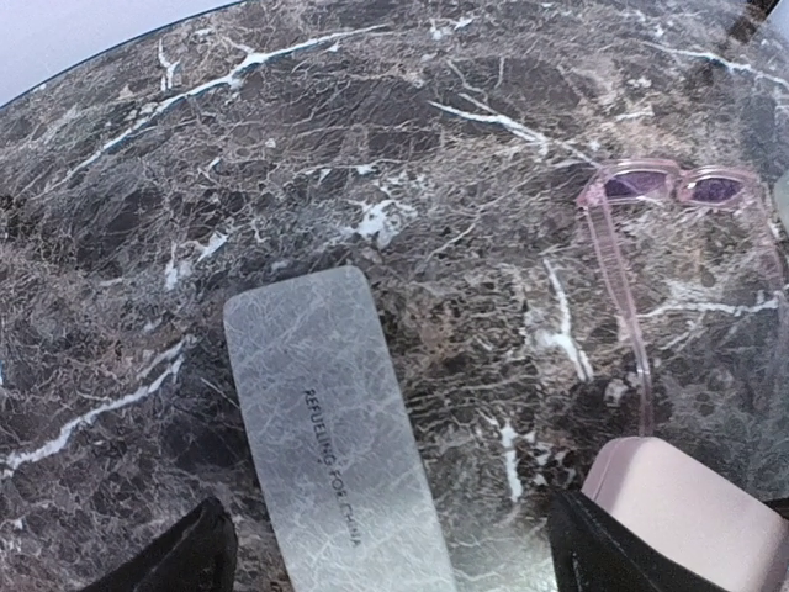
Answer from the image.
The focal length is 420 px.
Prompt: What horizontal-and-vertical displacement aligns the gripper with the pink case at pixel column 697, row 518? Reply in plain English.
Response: The gripper is lined up with the pink case at pixel column 697, row 518 once it moves 5.3 inches to the right and 2.1 inches down.

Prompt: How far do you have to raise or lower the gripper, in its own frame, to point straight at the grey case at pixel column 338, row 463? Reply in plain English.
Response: The TCP, moving up or down in the gripper's frame to center on the grey case at pixel column 338, row 463, needs to go 1.5 inches down.

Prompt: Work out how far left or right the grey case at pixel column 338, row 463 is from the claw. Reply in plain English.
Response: Taken left-right from the claw, the grey case at pixel column 338, row 463 is located 0.8 inches to the left.

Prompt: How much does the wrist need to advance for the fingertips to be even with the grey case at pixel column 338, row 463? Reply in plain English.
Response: The fingertips would come level with the grey case at pixel column 338, row 463 after a forward move of 2.2 inches.

